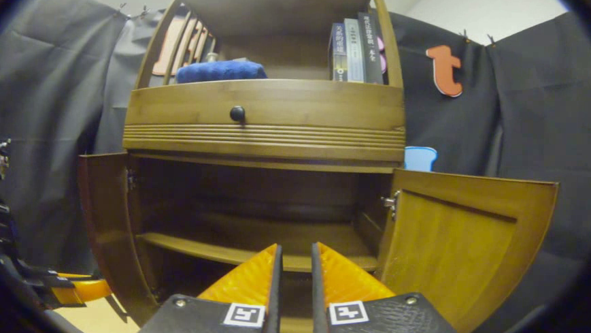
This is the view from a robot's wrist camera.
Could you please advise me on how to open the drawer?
Grip the knob and pull gently.
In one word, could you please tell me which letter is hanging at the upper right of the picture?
t
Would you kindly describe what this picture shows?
A wooden cabinet with its lower doors open stands in front of dark curtains, with books and a blue cloth on top and orange-tipped gripper fingers in the foreground.
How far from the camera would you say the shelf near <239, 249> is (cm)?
44 cm
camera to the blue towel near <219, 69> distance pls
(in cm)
38 cm
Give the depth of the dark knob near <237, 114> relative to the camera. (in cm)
33 cm
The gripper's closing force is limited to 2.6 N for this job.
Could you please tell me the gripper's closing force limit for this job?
2.6 N
